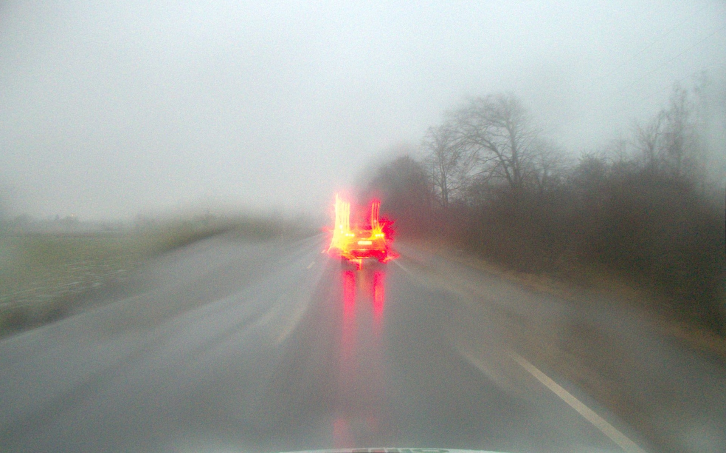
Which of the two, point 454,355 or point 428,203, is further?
point 428,203

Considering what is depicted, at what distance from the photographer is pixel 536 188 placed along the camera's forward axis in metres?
22.7

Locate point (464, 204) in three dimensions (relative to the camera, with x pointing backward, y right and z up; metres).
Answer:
(-37.29, 5.87, 1.10)

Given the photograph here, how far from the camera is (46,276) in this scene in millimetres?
31851

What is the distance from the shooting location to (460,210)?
37.8m

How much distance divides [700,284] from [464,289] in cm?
539

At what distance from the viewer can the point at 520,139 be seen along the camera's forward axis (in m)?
39.7

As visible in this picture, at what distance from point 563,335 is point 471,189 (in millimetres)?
30712

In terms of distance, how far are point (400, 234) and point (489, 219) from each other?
8.61 meters

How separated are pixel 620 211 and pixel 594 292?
2.26 meters

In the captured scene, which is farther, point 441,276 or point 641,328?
point 441,276

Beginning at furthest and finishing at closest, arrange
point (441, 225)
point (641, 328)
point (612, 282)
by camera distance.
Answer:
point (441, 225) > point (612, 282) > point (641, 328)

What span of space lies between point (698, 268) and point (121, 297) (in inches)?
502

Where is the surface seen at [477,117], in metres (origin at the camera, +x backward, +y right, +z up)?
(-39.51, 7.00, 6.48)

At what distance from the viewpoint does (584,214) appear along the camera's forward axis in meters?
17.8

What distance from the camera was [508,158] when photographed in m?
40.1

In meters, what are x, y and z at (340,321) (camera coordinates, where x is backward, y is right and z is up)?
(-9.86, -0.46, -1.53)

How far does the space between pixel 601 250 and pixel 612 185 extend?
5.54 feet

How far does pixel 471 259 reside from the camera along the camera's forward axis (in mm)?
31556

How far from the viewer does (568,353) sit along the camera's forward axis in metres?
8.20

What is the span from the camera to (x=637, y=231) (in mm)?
15100

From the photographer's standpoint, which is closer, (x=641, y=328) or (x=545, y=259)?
(x=641, y=328)

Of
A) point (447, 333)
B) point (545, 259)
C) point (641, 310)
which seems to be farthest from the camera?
point (545, 259)
